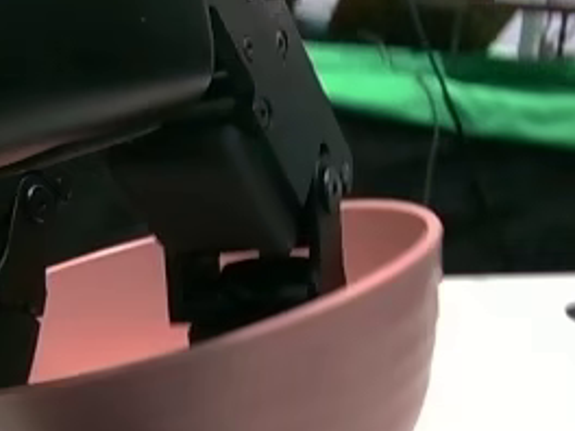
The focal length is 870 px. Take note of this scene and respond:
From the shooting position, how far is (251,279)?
5.79 inches

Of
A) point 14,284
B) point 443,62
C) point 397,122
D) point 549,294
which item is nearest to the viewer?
point 14,284

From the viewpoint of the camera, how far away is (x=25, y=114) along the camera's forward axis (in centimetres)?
7.5

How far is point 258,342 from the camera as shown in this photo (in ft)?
0.427

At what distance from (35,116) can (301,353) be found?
0.231 feet

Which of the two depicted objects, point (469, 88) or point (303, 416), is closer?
point (303, 416)

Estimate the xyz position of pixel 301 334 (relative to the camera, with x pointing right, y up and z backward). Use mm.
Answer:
(2, -19, -134)

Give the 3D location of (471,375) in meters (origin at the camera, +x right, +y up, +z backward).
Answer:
(0.103, -0.091, -0.487)

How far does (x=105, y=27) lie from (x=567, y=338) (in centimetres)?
52.0

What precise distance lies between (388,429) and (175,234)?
0.175ft

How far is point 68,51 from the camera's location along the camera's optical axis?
0.255 feet

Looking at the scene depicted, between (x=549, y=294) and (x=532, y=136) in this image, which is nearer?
(x=549, y=294)

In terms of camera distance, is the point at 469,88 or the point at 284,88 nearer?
the point at 284,88

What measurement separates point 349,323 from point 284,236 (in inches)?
0.72

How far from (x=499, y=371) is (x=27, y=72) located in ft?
1.503

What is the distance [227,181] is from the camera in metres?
0.127

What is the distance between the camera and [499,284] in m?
0.656

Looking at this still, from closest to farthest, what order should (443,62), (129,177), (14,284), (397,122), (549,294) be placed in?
(129,177) < (14,284) < (549,294) < (397,122) < (443,62)

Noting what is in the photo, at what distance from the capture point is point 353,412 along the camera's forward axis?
145 mm

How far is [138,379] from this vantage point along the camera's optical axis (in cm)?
12.5

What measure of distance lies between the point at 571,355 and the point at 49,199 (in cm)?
44.7

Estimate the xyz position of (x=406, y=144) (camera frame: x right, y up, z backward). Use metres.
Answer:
(0.120, 0.070, -0.911)

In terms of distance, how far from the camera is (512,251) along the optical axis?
0.976 m
